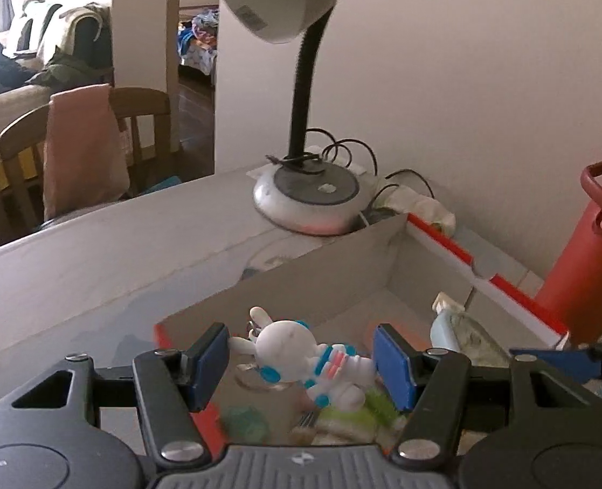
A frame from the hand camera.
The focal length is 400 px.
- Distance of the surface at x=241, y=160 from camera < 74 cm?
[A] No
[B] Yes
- [A] No
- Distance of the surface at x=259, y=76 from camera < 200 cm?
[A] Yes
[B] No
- [A] Yes
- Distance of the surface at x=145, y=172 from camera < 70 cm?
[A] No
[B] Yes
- [A] No
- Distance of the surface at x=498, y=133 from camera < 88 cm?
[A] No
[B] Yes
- [B] Yes
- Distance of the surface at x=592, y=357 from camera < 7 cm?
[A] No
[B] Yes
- [A] No
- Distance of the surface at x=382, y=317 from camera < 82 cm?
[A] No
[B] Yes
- [B] Yes
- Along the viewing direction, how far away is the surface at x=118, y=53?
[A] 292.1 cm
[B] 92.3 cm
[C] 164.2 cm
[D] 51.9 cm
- [C] 164.2 cm
